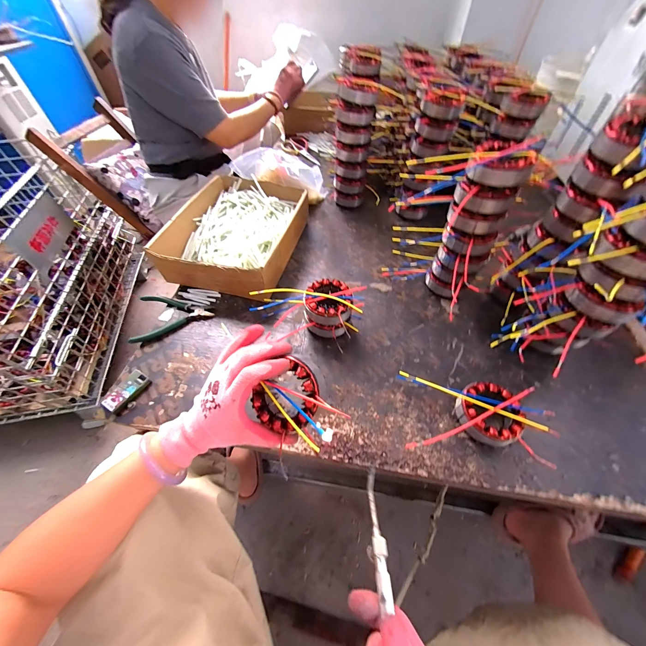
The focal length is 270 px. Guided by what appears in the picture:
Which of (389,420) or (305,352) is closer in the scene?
(389,420)

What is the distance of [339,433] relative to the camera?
40.8cm

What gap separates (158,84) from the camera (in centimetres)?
71.1

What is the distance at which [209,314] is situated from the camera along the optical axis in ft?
1.749

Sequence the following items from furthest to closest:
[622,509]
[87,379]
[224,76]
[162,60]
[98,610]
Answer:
[224,76], [87,379], [162,60], [622,509], [98,610]

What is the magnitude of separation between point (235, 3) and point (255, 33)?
0.129m

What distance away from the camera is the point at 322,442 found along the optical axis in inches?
15.84

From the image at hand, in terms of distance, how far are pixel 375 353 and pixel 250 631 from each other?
0.432m

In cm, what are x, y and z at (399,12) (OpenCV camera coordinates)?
(37.6, -152.8, 133.8)

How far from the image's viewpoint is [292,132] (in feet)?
3.469

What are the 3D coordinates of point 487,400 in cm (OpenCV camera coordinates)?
(24.3, 11.5, 40.2)

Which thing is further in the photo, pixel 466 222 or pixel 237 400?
pixel 466 222

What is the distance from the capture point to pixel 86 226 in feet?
3.169

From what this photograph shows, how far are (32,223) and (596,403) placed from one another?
1339 mm

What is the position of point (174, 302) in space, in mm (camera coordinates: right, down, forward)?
(-306, -42, 560)

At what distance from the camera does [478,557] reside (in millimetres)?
736

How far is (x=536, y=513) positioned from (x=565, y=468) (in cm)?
36.1

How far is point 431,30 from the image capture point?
1.352 meters

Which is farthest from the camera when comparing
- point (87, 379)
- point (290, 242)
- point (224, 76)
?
point (224, 76)

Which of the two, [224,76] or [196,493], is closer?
[196,493]

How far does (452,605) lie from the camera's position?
687mm

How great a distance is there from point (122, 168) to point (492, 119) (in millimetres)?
1129

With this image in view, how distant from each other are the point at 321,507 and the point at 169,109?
122.8 cm
